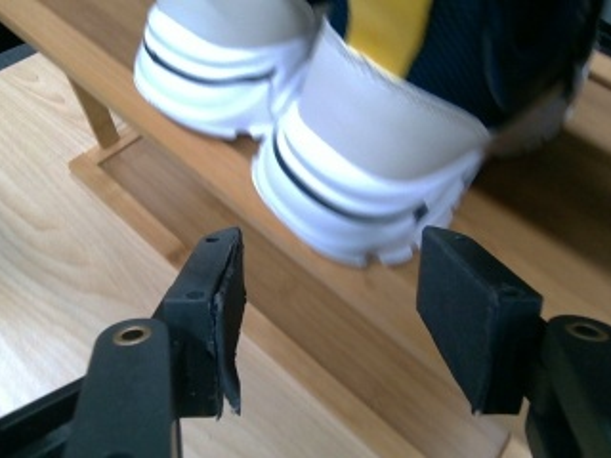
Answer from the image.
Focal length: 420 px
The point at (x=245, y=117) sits 7.2in from the camera.
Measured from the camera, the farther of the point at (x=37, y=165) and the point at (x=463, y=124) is the point at (x=37, y=165).
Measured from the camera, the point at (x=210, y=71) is 6.7in away.
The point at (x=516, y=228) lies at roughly 7.3in from the camera.
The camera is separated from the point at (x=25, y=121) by 16.8in.
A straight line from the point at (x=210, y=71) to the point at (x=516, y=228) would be 5.9in long.
